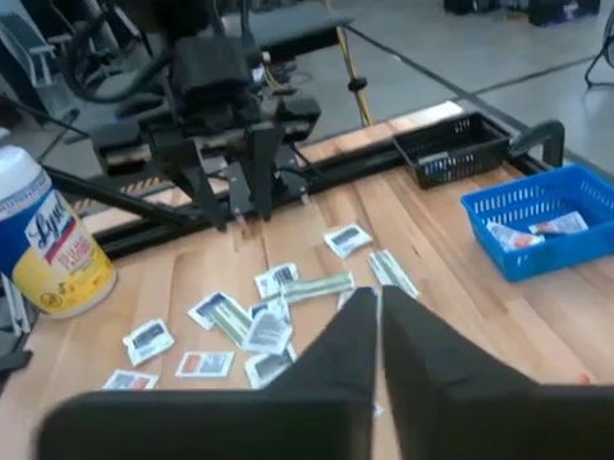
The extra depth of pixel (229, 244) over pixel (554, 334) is 257 mm.
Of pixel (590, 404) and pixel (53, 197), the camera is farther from pixel (53, 197).
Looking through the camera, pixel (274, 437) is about 36 mm away.
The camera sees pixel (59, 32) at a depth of 5108 mm.
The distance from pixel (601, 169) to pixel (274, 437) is 2295 mm.
